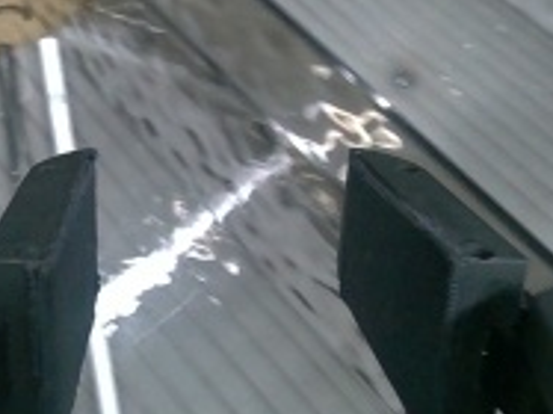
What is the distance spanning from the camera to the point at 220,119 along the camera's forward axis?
187 millimetres

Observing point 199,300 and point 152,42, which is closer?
point 152,42

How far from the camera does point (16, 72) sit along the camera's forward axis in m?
0.24

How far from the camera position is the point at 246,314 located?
0.22 m

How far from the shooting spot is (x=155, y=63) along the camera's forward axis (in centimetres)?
19.7

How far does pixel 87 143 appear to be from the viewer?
23.4cm

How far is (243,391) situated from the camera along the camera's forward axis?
0.686 feet

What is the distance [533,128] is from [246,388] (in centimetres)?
15.7

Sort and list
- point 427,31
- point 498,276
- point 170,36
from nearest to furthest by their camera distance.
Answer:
point 498,276, point 170,36, point 427,31

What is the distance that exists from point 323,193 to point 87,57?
122 mm

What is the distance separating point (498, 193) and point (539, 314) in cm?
19.4

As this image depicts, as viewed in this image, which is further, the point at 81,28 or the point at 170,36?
the point at 81,28

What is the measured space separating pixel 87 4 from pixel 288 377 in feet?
0.46

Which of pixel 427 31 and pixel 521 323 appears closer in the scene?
pixel 521 323

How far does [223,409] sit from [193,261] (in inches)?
1.93

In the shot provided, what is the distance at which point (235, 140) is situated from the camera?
0.19 metres

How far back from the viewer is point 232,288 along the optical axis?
0.728 feet

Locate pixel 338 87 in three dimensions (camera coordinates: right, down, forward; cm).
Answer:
(1.7, -3.3, 18.1)

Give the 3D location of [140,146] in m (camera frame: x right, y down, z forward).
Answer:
(-0.051, -0.023, 0.238)

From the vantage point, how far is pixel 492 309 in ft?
0.25

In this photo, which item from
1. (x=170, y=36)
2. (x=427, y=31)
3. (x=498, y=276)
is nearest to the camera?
(x=498, y=276)

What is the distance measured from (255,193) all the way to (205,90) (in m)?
0.04

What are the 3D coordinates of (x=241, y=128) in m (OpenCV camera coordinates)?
(-0.010, -0.022, 0.181)
